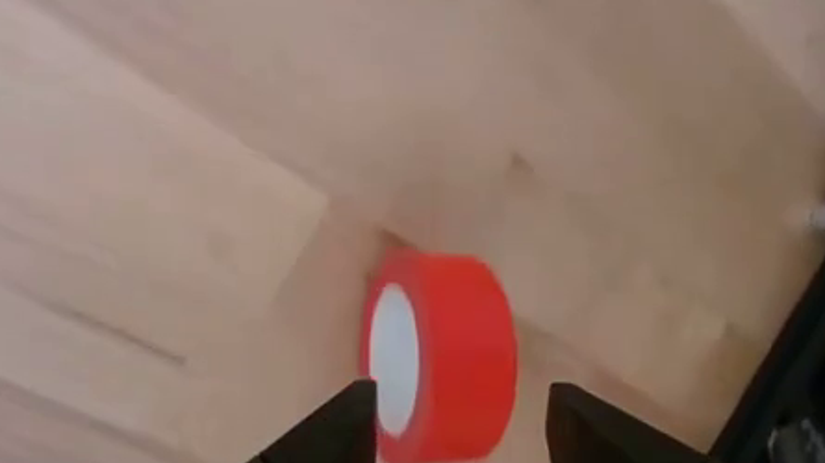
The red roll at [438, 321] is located 1.7 in from the end effector's fingertips.
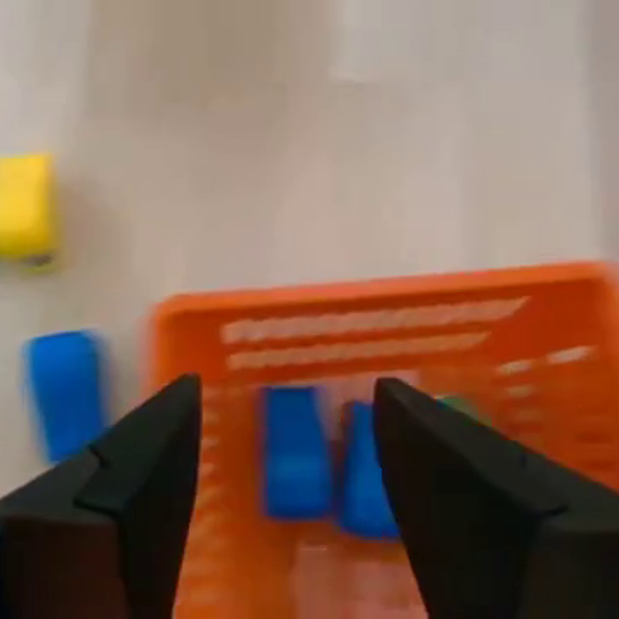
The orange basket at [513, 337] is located 3.2 in from the end effector's fingertips.
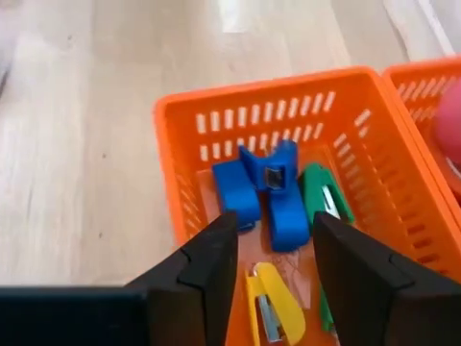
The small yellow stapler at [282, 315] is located 2.5 in from the end effector's fingertips.
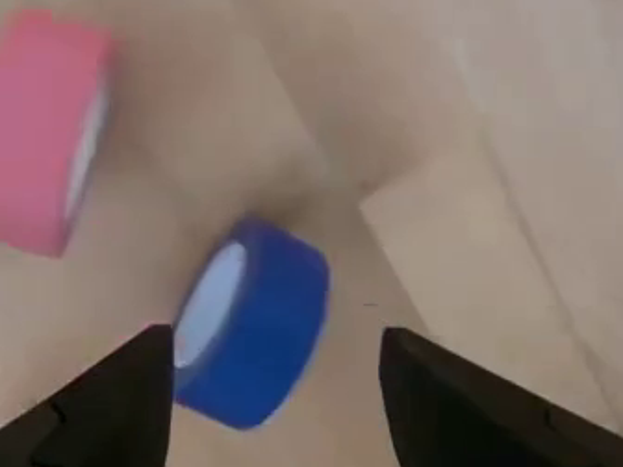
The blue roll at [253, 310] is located 1.6 in from the end effector's fingertips.
